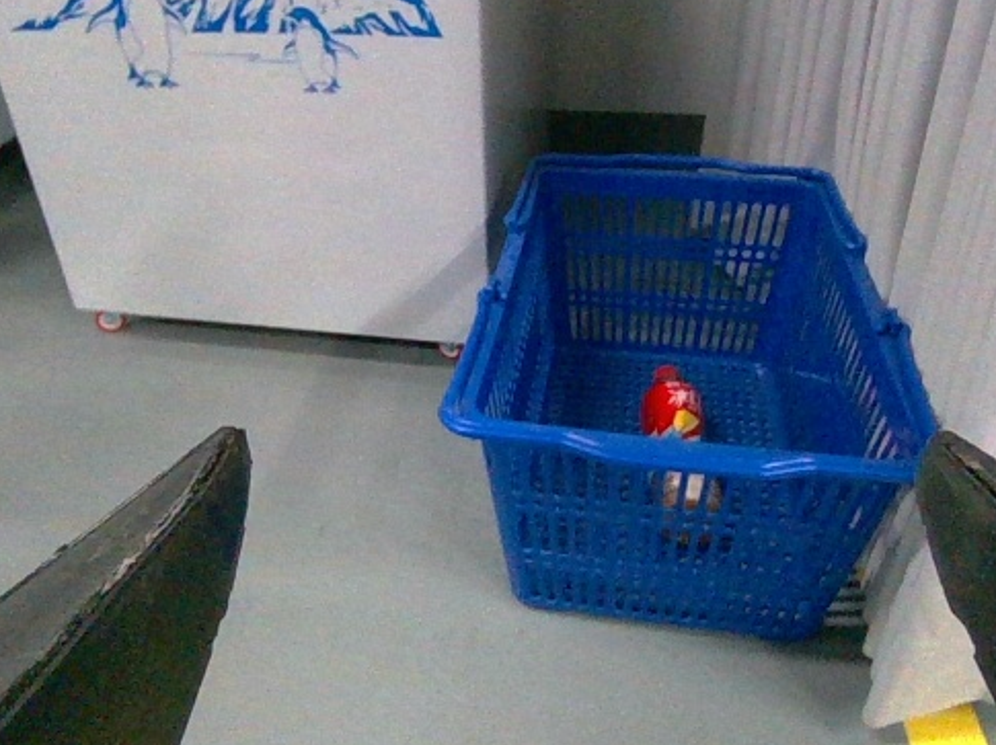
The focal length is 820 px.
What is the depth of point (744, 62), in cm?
111.5
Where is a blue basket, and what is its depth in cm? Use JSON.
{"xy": [613, 544], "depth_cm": 63.4}
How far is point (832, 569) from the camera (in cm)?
59.8
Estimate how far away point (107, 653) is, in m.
0.07
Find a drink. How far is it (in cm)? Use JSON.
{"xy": [674, 409], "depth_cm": 80.9}
